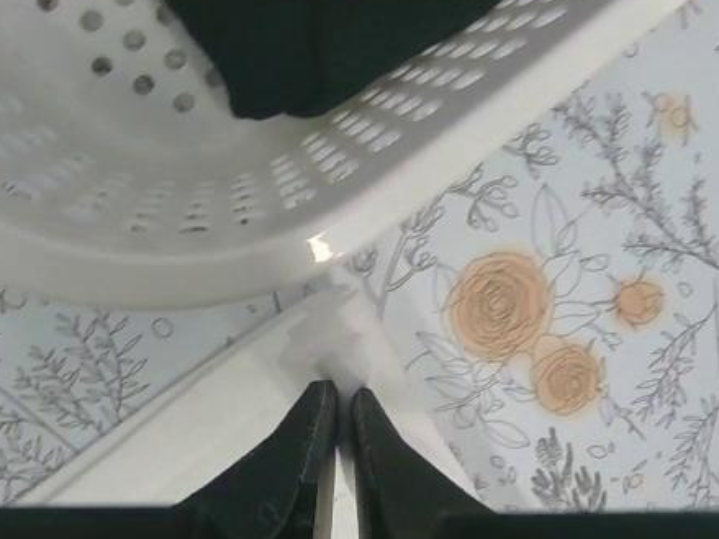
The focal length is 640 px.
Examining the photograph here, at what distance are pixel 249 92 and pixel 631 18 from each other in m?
0.088

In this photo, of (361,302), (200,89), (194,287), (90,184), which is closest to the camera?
(194,287)

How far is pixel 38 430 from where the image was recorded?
0.199 m

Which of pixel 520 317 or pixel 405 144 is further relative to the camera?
pixel 520 317

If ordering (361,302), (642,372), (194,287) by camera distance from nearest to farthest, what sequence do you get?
(194,287) → (361,302) → (642,372)

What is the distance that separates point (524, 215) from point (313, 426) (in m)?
0.139

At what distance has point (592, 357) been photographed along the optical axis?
0.789 feet

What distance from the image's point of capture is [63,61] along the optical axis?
184 mm

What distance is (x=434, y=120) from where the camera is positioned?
135 millimetres

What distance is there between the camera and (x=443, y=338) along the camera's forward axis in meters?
0.226

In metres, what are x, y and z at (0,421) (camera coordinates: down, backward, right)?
(0.048, -0.196, -0.114)

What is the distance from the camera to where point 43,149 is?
0.521 ft

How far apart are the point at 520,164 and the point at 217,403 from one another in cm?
13.1

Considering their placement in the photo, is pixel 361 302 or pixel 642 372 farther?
pixel 642 372

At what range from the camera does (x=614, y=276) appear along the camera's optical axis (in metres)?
0.238

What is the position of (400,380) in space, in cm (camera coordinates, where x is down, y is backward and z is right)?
(3.9, -22.4, 1.4)

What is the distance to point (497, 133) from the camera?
5.00 inches

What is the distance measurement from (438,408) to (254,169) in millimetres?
107

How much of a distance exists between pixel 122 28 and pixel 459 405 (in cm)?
16.3

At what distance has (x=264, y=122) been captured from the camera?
0.197 meters

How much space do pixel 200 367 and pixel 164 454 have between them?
1.27 inches

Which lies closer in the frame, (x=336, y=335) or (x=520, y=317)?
(x=336, y=335)

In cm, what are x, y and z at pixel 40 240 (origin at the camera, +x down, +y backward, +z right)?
(-0.5, -11.2, -5.6)
